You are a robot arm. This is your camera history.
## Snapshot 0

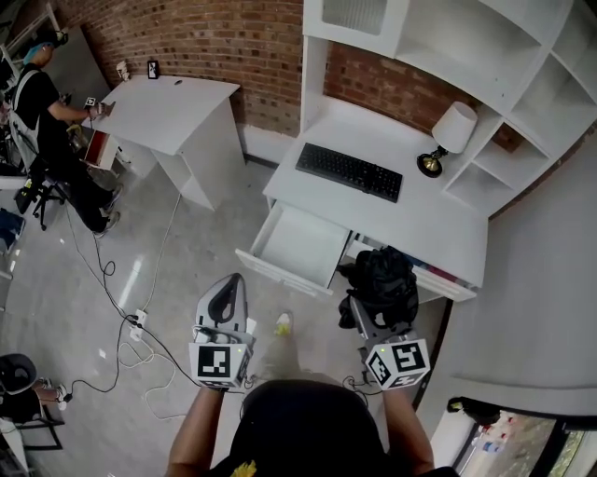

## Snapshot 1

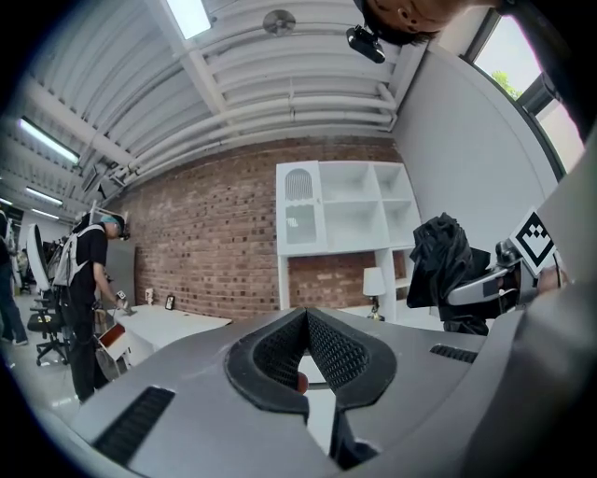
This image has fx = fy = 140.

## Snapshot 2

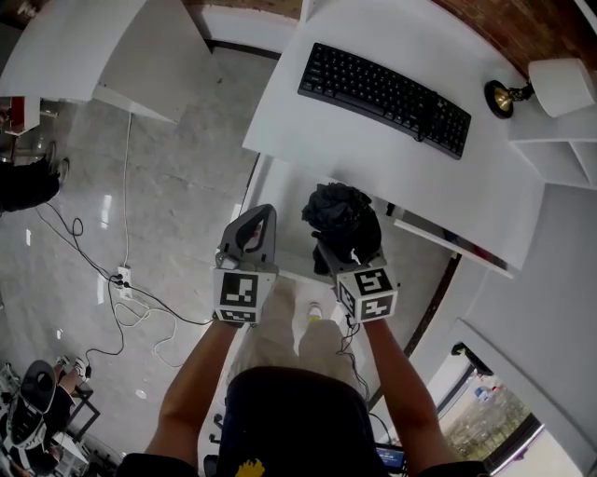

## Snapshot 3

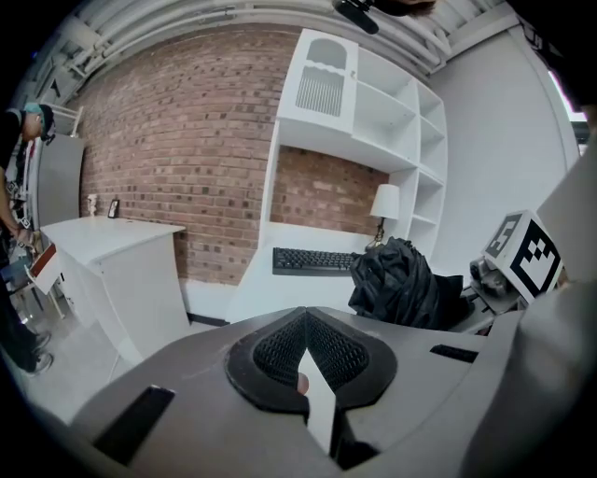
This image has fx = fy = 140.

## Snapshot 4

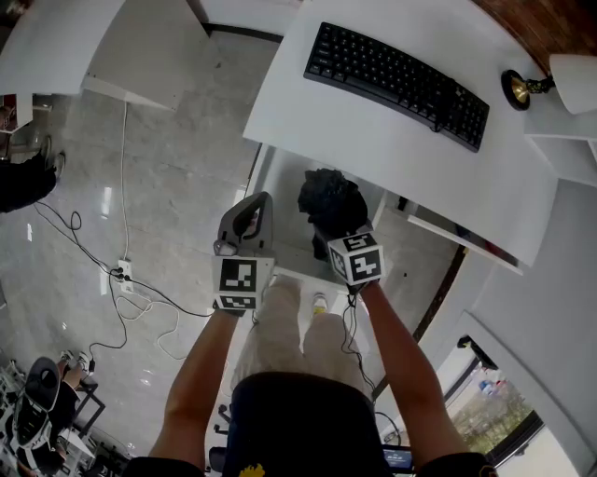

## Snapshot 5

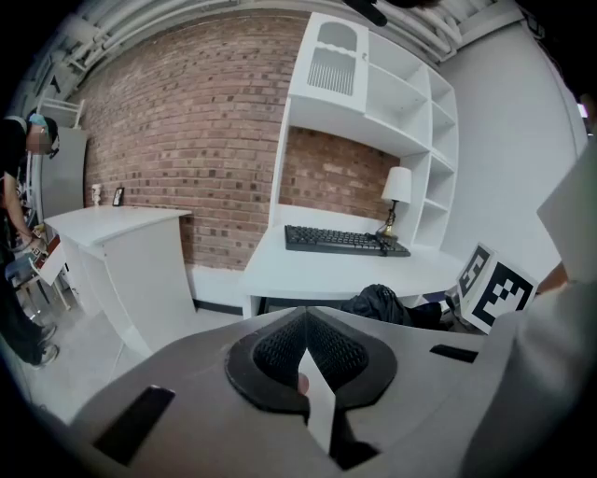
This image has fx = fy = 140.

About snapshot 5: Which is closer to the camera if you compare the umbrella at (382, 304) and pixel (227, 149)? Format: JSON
{"result": "umbrella at (382, 304)"}
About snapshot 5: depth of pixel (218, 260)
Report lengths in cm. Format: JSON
{"result_cm": 84.9}
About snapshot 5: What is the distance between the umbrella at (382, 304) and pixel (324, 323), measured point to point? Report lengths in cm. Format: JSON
{"result_cm": 11.0}
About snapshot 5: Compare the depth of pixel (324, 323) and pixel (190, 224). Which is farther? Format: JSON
{"result": "pixel (190, 224)"}
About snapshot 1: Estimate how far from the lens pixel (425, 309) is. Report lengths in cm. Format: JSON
{"result_cm": 73.6}
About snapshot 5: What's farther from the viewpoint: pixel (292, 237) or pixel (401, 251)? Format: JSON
{"result": "pixel (401, 251)"}
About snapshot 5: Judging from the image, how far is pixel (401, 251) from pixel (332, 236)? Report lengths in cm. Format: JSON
{"result_cm": 24.6}
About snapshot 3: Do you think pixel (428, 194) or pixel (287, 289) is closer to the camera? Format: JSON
{"result": "pixel (287, 289)"}
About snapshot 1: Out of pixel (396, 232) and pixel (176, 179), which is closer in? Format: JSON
{"result": "pixel (396, 232)"}
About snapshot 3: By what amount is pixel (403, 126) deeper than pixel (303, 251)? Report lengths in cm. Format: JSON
{"result_cm": 11.8}
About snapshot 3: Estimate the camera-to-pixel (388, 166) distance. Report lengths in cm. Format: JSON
{"result_cm": 67.4}
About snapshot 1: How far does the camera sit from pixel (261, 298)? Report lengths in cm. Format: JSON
{"result_cm": 108.7}
